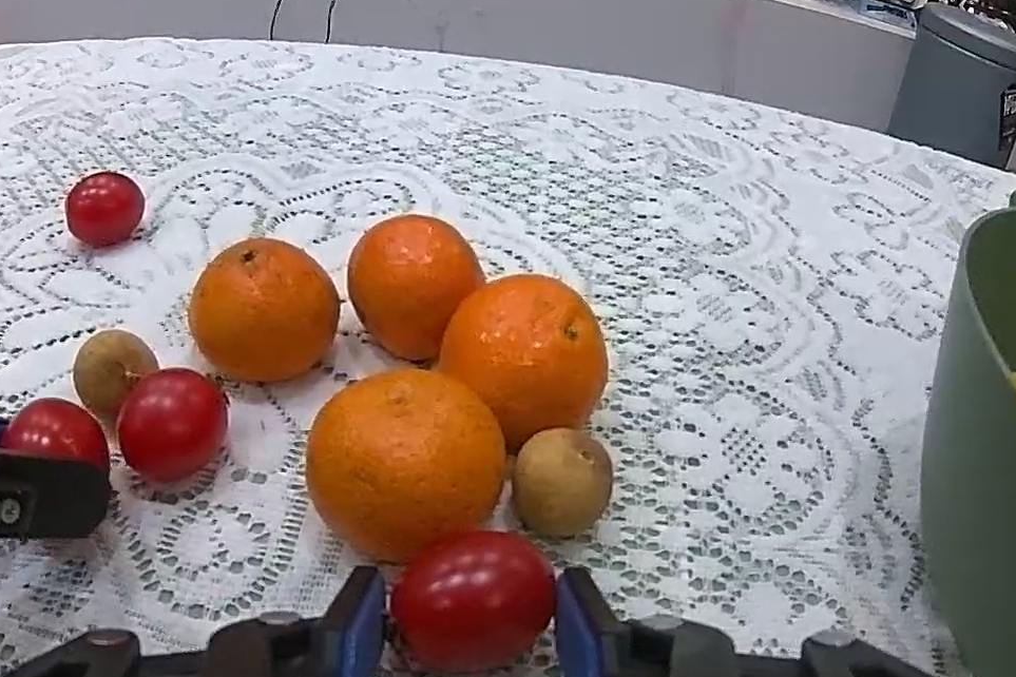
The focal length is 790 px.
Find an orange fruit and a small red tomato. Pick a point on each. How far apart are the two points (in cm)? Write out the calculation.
Orange fruit: at (405, 447), depth ≈ 17.3 cm
Small red tomato: at (475, 600), depth ≈ 15.7 cm
Difference in the image plane ≈ 3.4 cm
Depth difference = 17.3 − 15.7 = 1.6 cm
Straight-line distance = √(difference in the image plane² + depth difference²) = √(3.4² + 1.6²) = 3.8 cm
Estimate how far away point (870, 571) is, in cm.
19.6
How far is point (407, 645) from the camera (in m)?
0.162
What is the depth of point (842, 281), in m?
0.309
